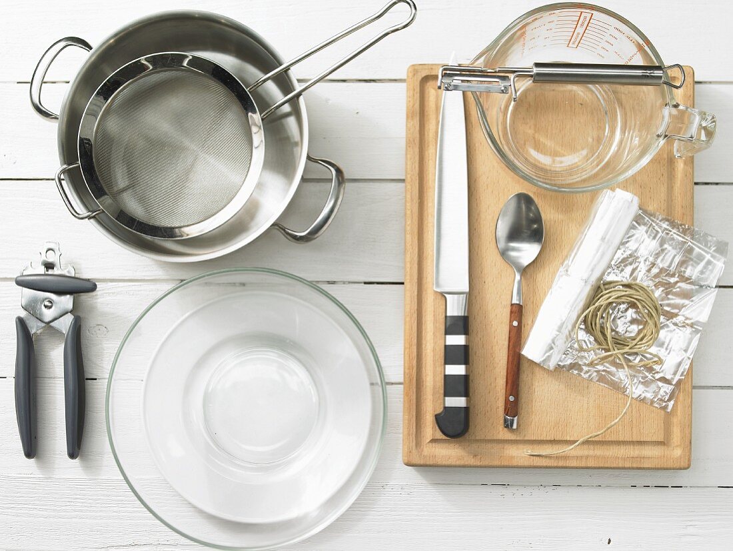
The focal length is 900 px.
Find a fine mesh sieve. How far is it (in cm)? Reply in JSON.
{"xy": [171, 145], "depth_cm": 78.5}
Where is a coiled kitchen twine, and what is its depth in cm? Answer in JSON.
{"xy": [616, 339], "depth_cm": 79.2}
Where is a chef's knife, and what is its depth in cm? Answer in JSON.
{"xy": [454, 261], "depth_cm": 79.7}
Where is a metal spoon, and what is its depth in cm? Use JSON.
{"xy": [518, 257], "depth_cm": 79.7}
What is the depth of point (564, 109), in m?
0.79
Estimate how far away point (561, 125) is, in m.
0.79
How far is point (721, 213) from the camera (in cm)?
82.5
